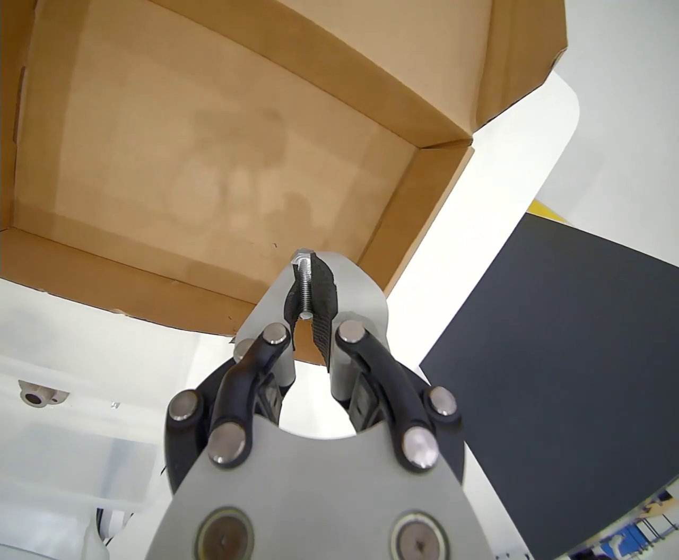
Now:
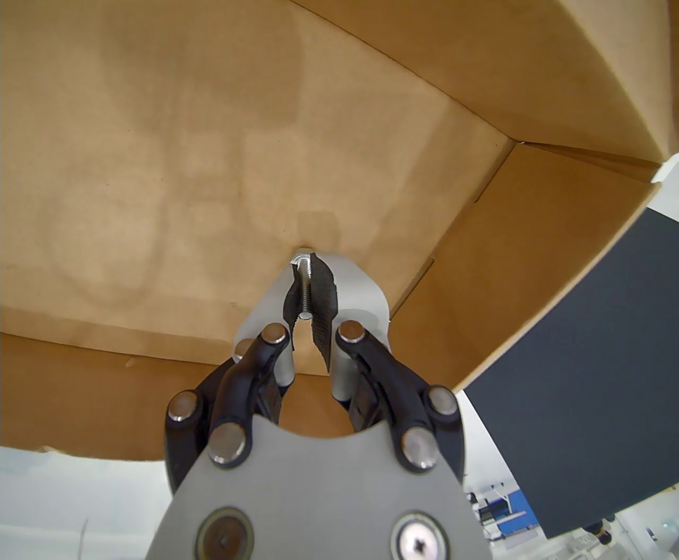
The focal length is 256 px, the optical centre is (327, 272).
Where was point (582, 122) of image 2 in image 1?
[430, 127]
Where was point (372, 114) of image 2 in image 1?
[337, 130]
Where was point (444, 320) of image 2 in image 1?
[385, 252]
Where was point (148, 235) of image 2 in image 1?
[209, 190]
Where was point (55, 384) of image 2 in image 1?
[126, 284]
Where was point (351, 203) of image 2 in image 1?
[327, 180]
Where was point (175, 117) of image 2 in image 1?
[238, 125]
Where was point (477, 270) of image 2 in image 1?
[401, 218]
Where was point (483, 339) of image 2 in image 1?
[402, 251]
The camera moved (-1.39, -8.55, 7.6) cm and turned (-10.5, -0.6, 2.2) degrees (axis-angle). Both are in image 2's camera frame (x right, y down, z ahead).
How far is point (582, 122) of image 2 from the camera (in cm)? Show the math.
In image 1: (430, 127)
Lens distortion: too large to triangulate
Estimated depth: about 7.4 cm
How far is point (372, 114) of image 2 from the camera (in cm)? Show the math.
In image 1: (337, 130)
Lens distortion: small
Corrected for the turn = (337, 130) rotated by (10.5, 0.6, -2.2) degrees = (334, 60)
Parallax in y = 60 - 114 = -54 px
Pixels from centre = 60 - 272 = -212 px
Depth = (focal length * move down - pixels from centre * move ahead) / parallax = (256 * (-8.55) - (-212) * 7.6) / (-54) = (-2188.8 - (-1611.2)) / (-54) = -577.6 / (-54) = 10.7 cm
